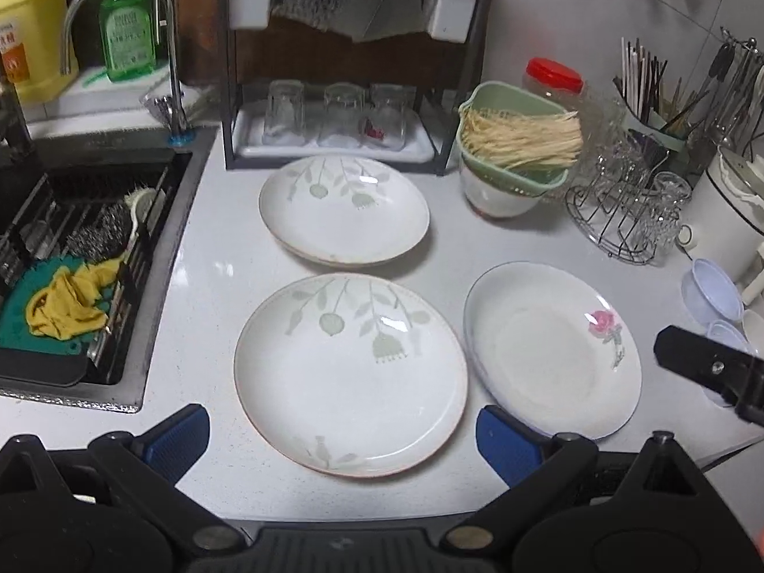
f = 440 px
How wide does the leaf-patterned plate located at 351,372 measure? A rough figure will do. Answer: Approx. 19 cm
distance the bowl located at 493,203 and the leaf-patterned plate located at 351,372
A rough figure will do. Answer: Approx. 27 cm
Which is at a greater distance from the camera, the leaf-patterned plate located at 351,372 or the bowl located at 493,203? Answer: The bowl
